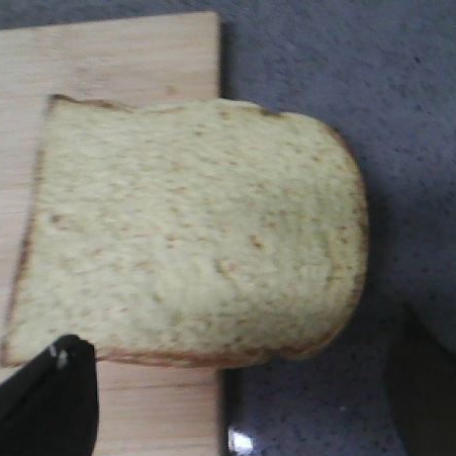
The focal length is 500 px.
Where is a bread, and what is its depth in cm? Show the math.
Location: (196, 238)
Edges: (29, 230), (366, 236)
Size in pixels = sqrt((366 - 29)**2 + (236 - 230)**2) = 337 px
Real size ~ 14.3 cm
Distance from the camera = focal length * real size / size in pixels = 500 * 14.3 / 337 = 21.2 cm
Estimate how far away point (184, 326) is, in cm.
20.0
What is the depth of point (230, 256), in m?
0.206
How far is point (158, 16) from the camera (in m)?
0.253
